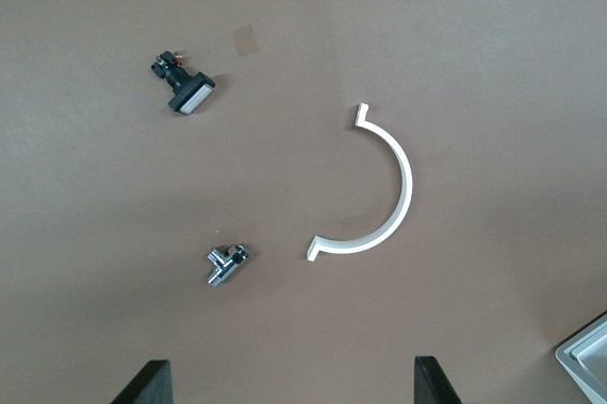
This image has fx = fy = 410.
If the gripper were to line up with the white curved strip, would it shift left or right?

right

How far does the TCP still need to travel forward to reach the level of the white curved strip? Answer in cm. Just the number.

34.2

